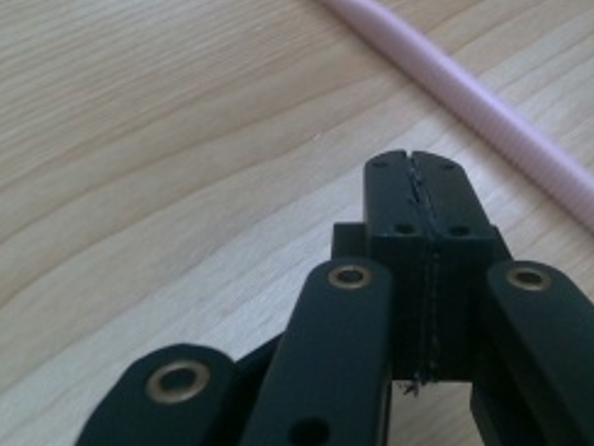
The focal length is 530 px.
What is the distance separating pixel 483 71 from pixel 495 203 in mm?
45

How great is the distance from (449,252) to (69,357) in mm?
91

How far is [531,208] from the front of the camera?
13.6 cm

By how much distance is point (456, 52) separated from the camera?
15.8cm

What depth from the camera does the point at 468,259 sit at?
0.263ft

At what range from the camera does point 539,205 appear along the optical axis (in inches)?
5.38

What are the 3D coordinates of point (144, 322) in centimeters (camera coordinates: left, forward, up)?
(3.5, 13.0, -2.3)

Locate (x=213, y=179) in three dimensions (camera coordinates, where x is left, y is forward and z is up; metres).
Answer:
(0.022, 0.144, 0.012)

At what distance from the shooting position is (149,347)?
0.127m

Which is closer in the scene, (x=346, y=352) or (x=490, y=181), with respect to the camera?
(x=346, y=352)

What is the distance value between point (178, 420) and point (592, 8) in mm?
181

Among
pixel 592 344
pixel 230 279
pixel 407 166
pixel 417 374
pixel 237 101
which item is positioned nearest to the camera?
pixel 592 344

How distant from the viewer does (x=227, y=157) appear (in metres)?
0.146

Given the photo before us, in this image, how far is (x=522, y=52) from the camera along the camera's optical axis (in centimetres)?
15.8

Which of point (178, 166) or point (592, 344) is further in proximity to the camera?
point (178, 166)

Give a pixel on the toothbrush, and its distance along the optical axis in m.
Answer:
(468, 96), 0.146 m

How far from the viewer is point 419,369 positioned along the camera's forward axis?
0.083m

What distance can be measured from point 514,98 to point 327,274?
10.5 cm
